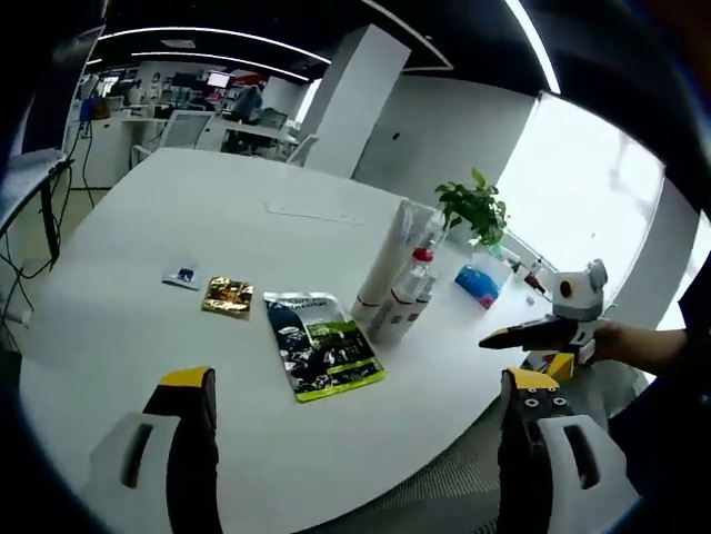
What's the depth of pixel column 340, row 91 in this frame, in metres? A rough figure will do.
2.3 metres
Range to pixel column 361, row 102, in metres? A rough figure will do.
2.5 metres
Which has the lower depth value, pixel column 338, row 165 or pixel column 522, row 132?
pixel column 522, row 132
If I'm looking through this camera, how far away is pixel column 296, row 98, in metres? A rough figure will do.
4.6 metres
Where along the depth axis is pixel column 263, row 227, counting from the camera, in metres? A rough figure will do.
0.5 metres
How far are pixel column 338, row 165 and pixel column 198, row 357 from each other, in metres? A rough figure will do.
3.2 metres
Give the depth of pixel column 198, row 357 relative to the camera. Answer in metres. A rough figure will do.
0.2 metres
